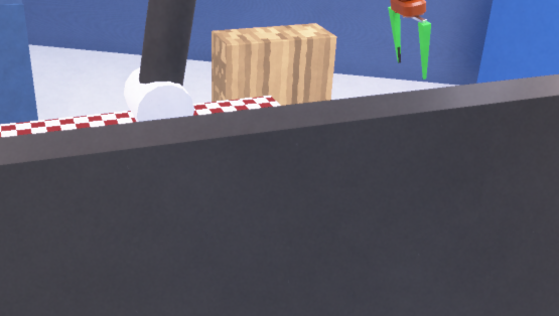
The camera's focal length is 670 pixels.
Prompt: Is the distance from the camera to the spot at pixel (45, 187) smaller than the distance from the camera to the spot at pixel (295, 59)? (yes/no)
Response: yes

Prompt: Camera-wise, the spot at pixel (20, 220) or the spot at pixel (154, 66), which is closer?
Response: the spot at pixel (20, 220)

Prompt: Now find how far the spot at pixel (141, 112) is from the spot at pixel (20, 220).
Response: about 913 millimeters

